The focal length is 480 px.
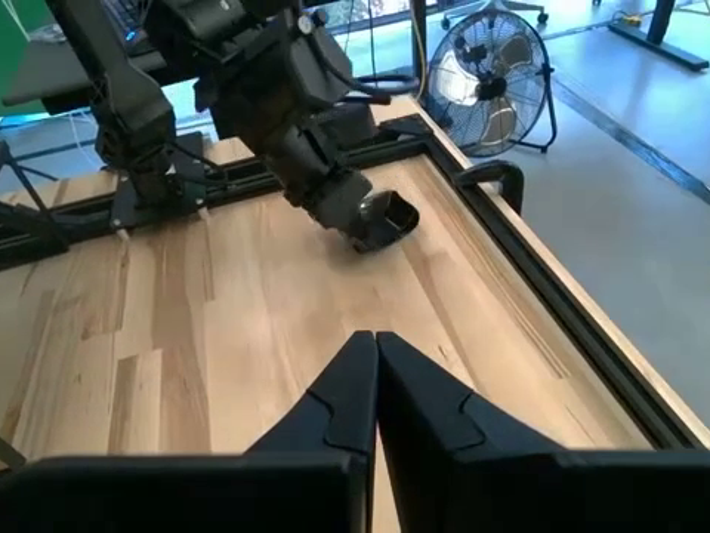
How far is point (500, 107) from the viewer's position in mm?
2081

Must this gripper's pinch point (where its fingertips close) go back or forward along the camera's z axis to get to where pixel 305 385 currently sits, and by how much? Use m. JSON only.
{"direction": "forward", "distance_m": 0.310}

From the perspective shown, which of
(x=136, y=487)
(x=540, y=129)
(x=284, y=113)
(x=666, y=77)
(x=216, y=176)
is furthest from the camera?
(x=666, y=77)

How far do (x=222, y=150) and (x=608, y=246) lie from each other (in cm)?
150.2

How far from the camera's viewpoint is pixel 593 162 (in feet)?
7.02

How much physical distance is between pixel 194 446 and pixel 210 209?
1.116 ft

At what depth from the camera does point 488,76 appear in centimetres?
201.6

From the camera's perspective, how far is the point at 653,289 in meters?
1.58

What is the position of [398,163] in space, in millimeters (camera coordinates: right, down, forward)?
(59, -141, 661)

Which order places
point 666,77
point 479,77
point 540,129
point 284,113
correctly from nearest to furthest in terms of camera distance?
1. point 284,113
2. point 479,77
3. point 540,129
4. point 666,77

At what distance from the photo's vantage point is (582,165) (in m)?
2.13

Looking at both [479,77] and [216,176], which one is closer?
[216,176]

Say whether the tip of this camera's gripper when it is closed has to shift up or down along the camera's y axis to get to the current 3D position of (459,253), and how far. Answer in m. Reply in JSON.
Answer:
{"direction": "up", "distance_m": 0.032}

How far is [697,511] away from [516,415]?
1.219ft

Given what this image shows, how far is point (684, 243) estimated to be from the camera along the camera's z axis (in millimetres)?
1722

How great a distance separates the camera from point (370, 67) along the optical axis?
3.03 m

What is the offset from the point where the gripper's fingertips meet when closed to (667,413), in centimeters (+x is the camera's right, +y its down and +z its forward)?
(22.0, 8.7, 24.3)

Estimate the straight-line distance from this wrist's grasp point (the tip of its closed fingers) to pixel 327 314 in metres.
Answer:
0.37

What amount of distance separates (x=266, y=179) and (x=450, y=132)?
5.475ft

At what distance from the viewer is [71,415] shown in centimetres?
42.0

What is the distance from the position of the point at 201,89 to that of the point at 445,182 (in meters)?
0.32

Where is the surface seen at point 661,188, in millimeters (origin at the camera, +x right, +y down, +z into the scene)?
(1222, -310, 1954)

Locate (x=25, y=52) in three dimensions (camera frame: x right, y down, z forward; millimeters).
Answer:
(-738, -479, 1031)

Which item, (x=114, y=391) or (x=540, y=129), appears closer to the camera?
(x=114, y=391)

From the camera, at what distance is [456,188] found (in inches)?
23.75

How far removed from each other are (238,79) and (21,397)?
0.36m
